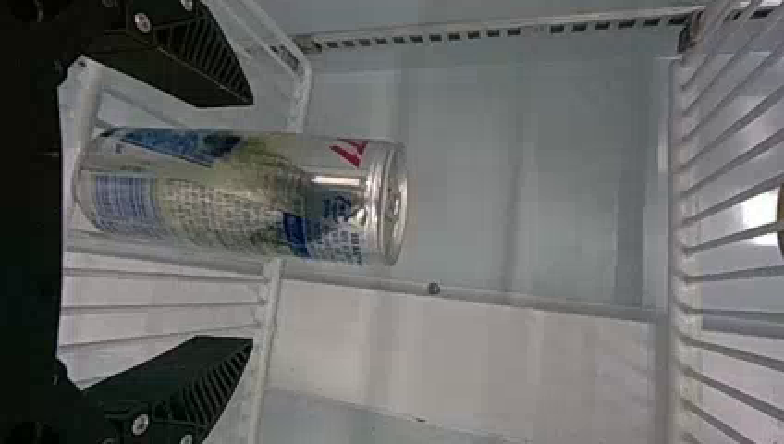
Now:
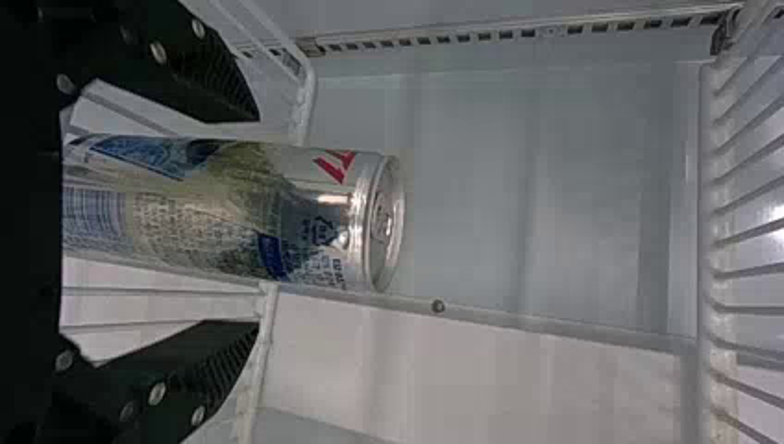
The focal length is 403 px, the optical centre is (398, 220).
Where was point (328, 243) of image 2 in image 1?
[346, 220]
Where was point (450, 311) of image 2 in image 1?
[445, 292]
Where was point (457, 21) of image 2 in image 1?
[447, 20]
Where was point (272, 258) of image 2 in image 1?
[296, 234]
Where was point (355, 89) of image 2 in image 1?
[351, 85]
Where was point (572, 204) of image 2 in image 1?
[556, 190]
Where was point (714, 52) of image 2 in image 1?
[680, 50]
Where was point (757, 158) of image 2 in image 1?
[716, 144]
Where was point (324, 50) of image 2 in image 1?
[320, 47]
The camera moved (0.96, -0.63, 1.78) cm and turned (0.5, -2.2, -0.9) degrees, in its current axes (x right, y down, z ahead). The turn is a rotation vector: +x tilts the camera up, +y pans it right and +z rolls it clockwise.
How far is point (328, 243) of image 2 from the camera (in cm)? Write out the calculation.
Match in image 1: (346, 220)
Lens distortion: small
Without the rotation = (346, 220) rotated by (-0.5, 2.2, 0.9) degrees = (362, 223)
Parallax in x = 362 − 328 = 34 px
Pixels from centre = 362 − 398 = -36 px
Depth = (focal length × move right − pixels from centre × move ahead) / parallax = (403 × 0.96 − (-36) × 1.78) / 34 = (386.88 − (-64.08)) / 34 = 450.96 / 34 = 13.3 cm
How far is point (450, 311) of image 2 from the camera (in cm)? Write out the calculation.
Match in image 1: (445, 292)
Lens distortion: small
Without the rotation = (445, 292) rotated by (-0.5, 2.2, 0.9) degrees = (460, 297)
Parallax in y = 297 − 311 = -14 px
Pixels from centre = 297 − 220 = 77 px
Depth = (focal length × move down − pixels from centre × move ahead) / parallax = (403 × (-0.63) − 77 × 1.78) / (-14) = (-253.89 − 137.06) / (-14) = -390.95 / (-14) = 27.9 cm
